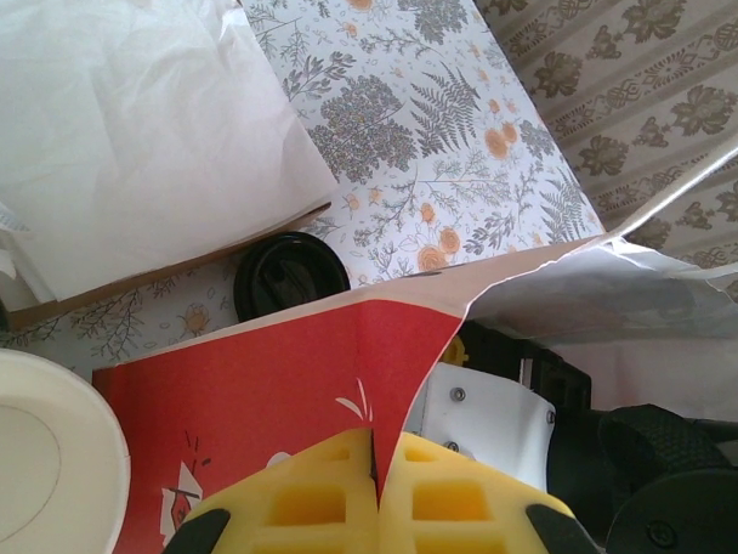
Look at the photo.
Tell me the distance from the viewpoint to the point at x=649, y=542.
11.3 centimeters

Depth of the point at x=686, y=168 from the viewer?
66.2 centimeters

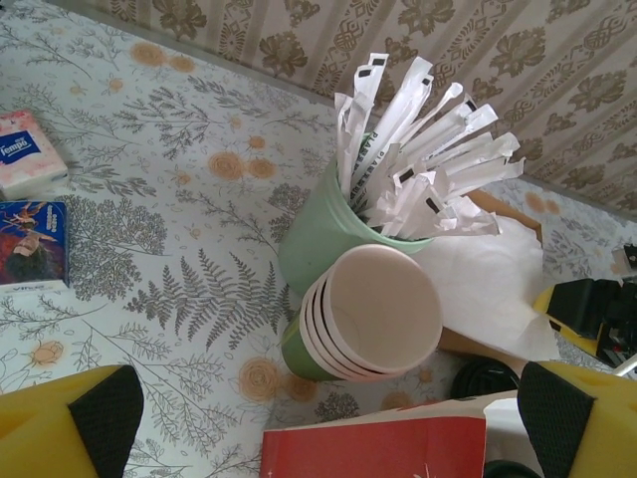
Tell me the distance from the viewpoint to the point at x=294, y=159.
49.1 centimeters

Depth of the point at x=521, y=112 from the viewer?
58.2 centimeters

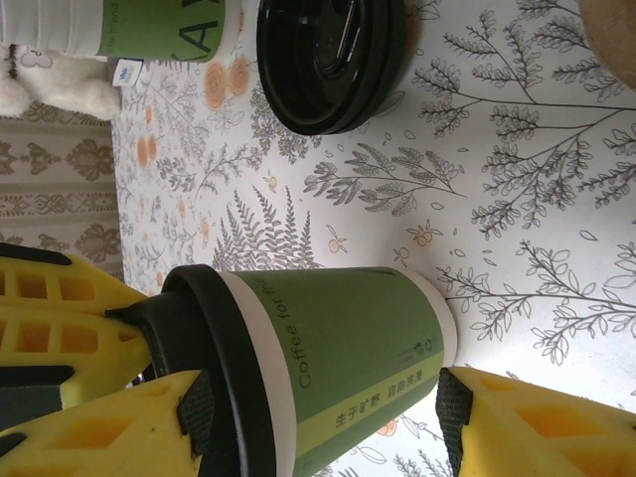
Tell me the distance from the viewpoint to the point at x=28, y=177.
58.8 centimeters

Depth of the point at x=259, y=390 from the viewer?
10.2 centimeters

